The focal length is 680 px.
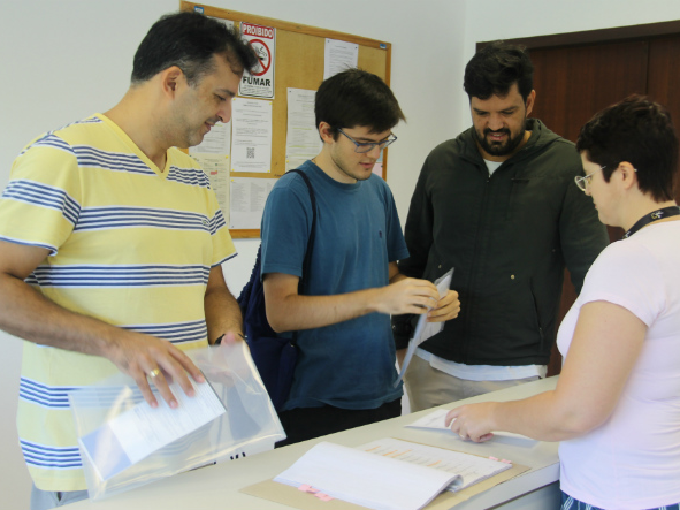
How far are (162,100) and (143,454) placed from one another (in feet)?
2.35

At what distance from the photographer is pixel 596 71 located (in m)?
3.61

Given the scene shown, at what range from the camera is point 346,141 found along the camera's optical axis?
1.78 m

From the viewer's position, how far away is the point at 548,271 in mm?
2051

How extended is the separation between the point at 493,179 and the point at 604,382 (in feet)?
3.52

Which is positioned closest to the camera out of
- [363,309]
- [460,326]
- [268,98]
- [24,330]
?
[24,330]

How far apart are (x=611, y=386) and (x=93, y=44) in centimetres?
232

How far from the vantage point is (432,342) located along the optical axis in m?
2.17

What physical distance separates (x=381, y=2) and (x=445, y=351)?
217cm

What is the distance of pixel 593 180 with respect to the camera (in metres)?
1.33

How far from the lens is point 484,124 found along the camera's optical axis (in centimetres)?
205

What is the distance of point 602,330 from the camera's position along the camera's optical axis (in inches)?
44.0

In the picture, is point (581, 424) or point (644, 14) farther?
point (644, 14)

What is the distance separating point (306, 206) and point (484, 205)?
0.64m

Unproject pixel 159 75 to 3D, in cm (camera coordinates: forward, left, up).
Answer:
(142, 38, 37)

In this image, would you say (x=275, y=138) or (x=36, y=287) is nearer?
(x=36, y=287)

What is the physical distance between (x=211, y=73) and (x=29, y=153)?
0.41 m

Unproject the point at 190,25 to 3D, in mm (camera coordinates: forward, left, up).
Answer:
(1426, 314, 482)

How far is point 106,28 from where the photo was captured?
8.73ft

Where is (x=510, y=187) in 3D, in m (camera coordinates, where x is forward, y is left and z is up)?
(2.07, -0.52, 0.21)

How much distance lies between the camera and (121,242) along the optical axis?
130 centimetres

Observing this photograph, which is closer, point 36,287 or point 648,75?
point 36,287

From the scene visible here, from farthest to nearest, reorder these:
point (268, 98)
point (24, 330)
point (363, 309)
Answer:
1. point (268, 98)
2. point (363, 309)
3. point (24, 330)
